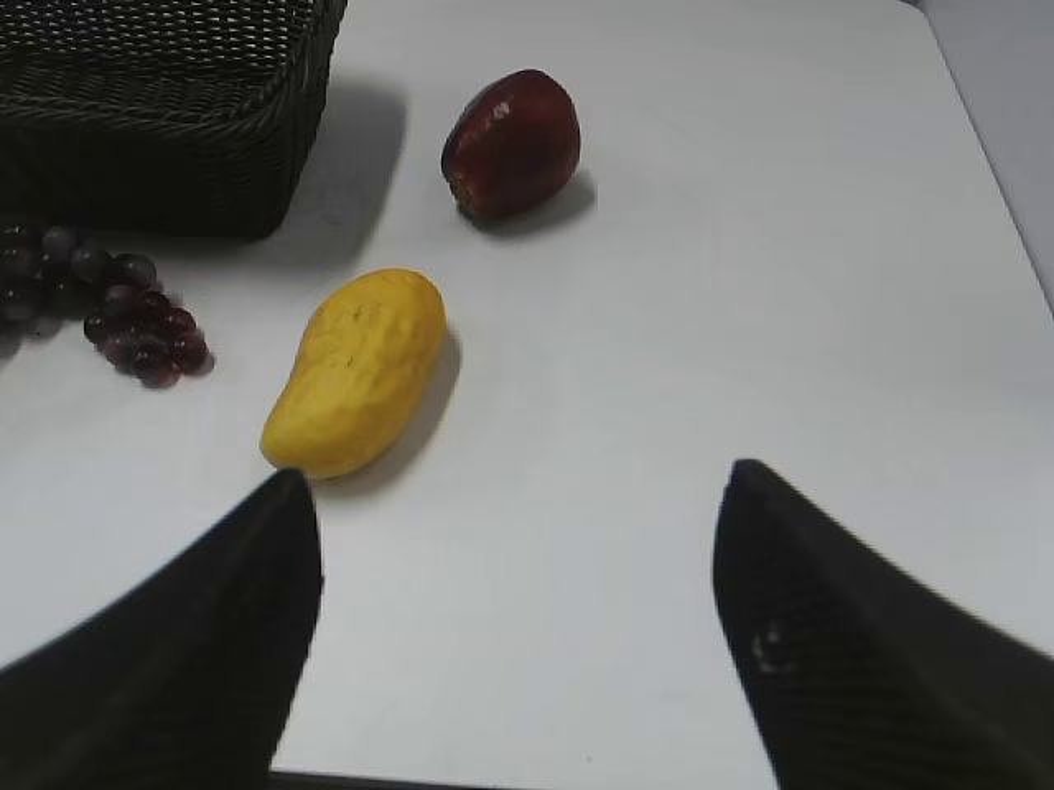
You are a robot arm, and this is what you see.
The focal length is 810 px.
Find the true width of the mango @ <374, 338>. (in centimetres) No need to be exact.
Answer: 6
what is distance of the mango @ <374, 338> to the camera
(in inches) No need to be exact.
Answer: 14
